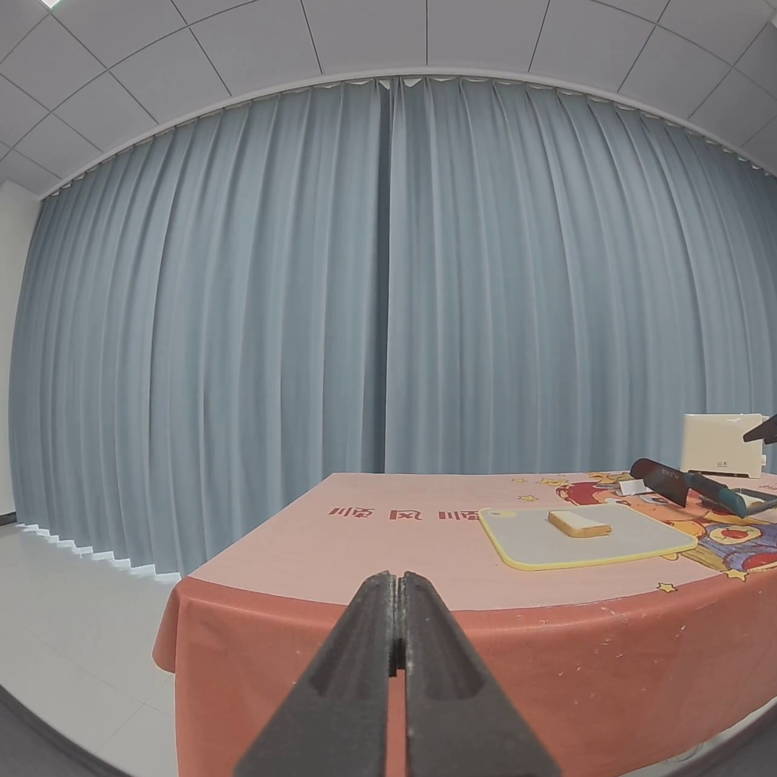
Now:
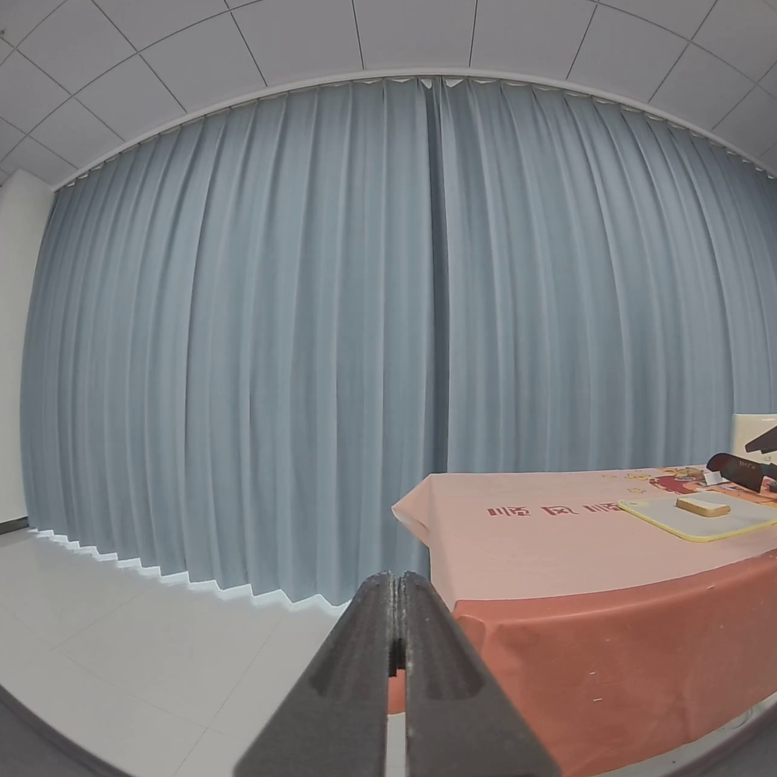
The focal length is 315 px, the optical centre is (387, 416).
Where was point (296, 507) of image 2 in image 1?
[246, 504]
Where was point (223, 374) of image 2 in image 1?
[182, 376]
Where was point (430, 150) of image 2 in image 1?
[381, 151]
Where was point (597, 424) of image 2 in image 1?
[546, 426]
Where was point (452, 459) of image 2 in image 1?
[389, 459]
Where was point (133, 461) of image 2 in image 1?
[105, 458]
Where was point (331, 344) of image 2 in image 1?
[277, 347]
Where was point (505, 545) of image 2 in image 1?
[298, 542]
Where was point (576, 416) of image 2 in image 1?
[523, 417]
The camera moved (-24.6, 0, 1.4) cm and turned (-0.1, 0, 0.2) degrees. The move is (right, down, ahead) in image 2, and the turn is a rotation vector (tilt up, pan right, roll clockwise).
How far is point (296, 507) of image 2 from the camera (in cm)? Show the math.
Match in image 1: (246, 504)
Lens distortion: too large to triangulate
Estimated depth ≈ 134.9 cm
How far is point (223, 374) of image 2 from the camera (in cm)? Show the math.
Match in image 1: (182, 376)
Lens distortion: too large to triangulate
Estimated depth ≈ 137.0 cm
